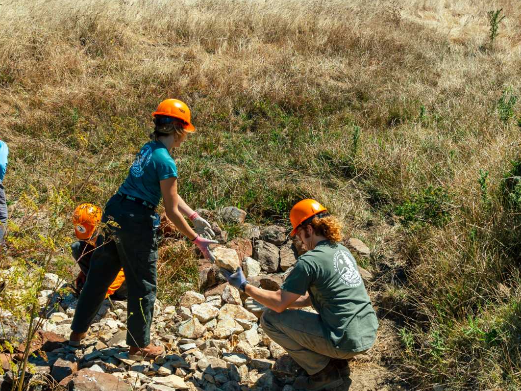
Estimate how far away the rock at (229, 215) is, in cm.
593.4
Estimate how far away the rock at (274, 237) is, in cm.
580.9
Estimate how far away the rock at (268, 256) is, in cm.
554.3
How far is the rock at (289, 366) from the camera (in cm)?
423.0
